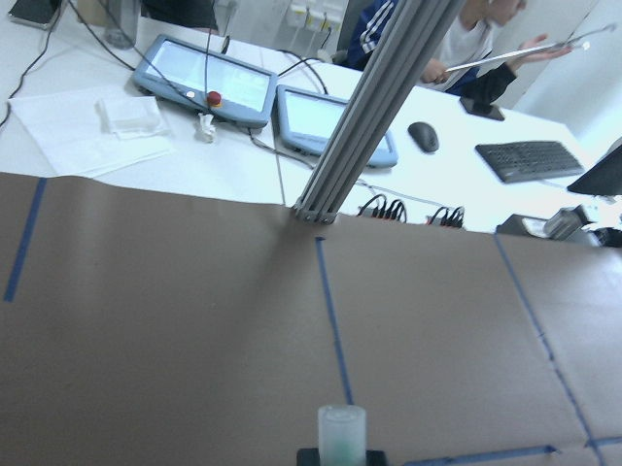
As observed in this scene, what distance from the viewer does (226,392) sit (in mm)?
522

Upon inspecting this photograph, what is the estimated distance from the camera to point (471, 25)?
5.032ft

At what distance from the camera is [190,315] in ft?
1.86

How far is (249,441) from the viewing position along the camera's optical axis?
498 millimetres

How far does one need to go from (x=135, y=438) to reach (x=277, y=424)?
15.3 centimetres

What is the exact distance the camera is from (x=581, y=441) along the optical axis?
0.66 metres

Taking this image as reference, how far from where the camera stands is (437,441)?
579 millimetres

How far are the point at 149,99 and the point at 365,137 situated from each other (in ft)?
1.74

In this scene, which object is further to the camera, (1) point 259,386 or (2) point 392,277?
(2) point 392,277

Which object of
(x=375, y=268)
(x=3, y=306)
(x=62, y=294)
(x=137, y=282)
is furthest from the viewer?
(x=375, y=268)

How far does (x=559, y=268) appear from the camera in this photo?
927 mm

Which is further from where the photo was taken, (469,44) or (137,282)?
(469,44)

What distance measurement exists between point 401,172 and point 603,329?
539 mm

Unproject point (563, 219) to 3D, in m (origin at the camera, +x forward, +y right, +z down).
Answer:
(1.029, 0.574, -0.036)

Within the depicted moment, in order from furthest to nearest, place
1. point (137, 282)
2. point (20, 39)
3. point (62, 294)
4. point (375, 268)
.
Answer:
point (20, 39) > point (375, 268) > point (137, 282) > point (62, 294)

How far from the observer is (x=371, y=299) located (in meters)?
0.69

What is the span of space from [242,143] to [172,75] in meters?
0.22

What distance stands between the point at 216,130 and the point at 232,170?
11.9 cm

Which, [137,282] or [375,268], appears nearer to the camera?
[137,282]

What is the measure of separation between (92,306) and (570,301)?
2.721 ft

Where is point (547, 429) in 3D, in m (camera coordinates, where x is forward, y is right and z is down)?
(0.655, 0.343, 0.283)

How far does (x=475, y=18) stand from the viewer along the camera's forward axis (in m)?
1.50

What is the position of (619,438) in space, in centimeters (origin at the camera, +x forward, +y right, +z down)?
(69.6, 47.9, 31.6)
